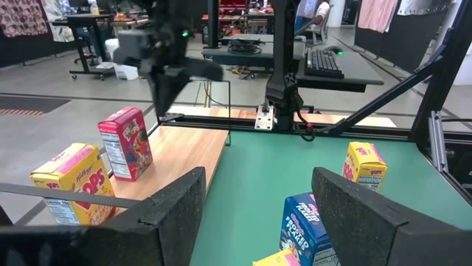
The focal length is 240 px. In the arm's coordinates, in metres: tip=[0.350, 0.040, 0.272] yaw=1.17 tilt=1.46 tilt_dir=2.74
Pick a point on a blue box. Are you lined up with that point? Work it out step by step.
Blue box: at (304, 236)
Where the gripper would land if lowered vertically: below the picture
Offset right in the picture: about 0.067 m
Offset up in the picture: about 0.110 m
Picture right, in the arm's axes = (cos(yaw), sin(yaw)) = (cos(1.17), sin(1.17)) = (0.390, 0.921)
Picture up, in the arm's axes = (-sin(yaw), cos(yaw)) = (-0.921, 0.390)
Move = offset right * picture right + offset up * picture up = 0.067 * (0.390, 0.921) + 0.110 * (-0.921, 0.390) = (-0.075, 0.105) m
Target = tip + move = (0.350, 0.040) + (-0.075, 0.105) = (0.275, 0.145) m
Length of the move = sqrt((-0.075)^2 + 0.105^2) = 0.129 m
Lined up (within 0.02 m)? 0.129 >= 0.02, so no
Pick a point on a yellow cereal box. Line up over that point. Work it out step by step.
Yellow cereal box: at (74, 172)
Where the gripper would land if lowered vertically: below the picture
Offset right in the picture: about -0.217 m
Offset up in the picture: about 0.157 m
Picture right, in the arm's axes = (cos(yaw), sin(yaw)) = (cos(1.17), sin(1.17)) = (0.390, 0.921)
Picture up, in the arm's axes = (-sin(yaw), cos(yaw)) = (-0.921, 0.390)
Move = offset right * picture right + offset up * picture up = -0.217 * (0.390, 0.921) + 0.157 * (-0.921, 0.390) = (-0.229, -0.139) m
Target = tip + move = (0.350, 0.040) + (-0.229, -0.139) = (0.121, -0.099) m
Length of the move = sqrt((-0.229)^2 + (-0.139)^2) = 0.268 m
Lined up before moving (within 0.02 m)? 0.268 >= 0.02, so no
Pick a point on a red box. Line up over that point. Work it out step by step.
Red box: at (122, 128)
Where the gripper would land if lowered vertically: below the picture
Offset right in the picture: about -0.211 m
Offset up in the picture: about 0.281 m
Picture right, in the arm's axes = (cos(yaw), sin(yaw)) = (cos(1.17), sin(1.17)) = (0.390, 0.921)
Picture up, in the arm's axes = (-sin(yaw), cos(yaw)) = (-0.921, 0.390)
Move = offset right * picture right + offset up * picture up = -0.211 * (0.390, 0.921) + 0.281 * (-0.921, 0.390) = (-0.341, -0.085) m
Target = tip + move = (0.350, 0.040) + (-0.341, -0.085) = (0.009, -0.045) m
Length of the move = sqrt((-0.341)^2 + (-0.085)^2) = 0.351 m
Lined up before moving (within 0.02 m)? 0.351 >= 0.02, so no
